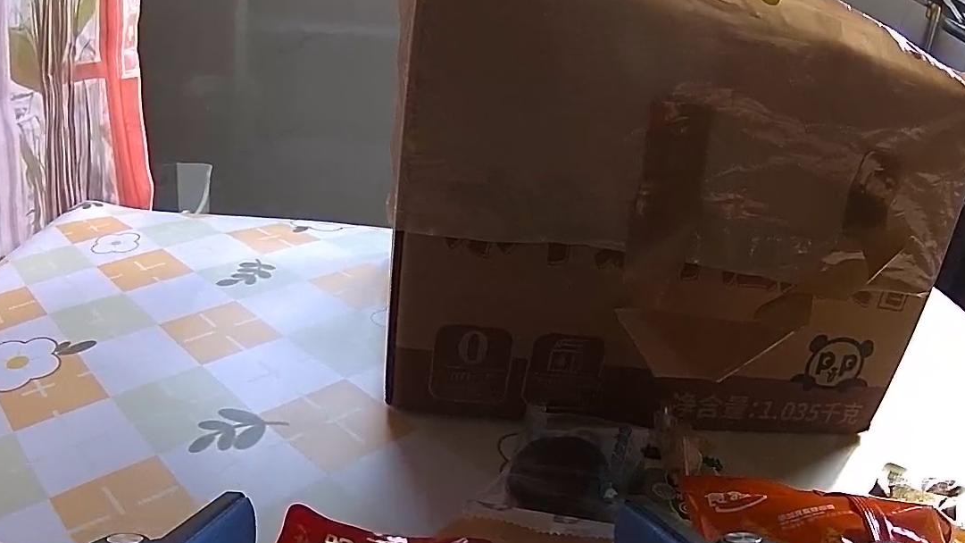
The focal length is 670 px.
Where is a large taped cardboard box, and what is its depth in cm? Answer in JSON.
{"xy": [682, 186], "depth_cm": 26.4}
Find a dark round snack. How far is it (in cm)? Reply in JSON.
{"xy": [559, 472], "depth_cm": 26.4}
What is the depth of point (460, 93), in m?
0.248
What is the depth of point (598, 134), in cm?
25.4
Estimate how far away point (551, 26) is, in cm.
23.1
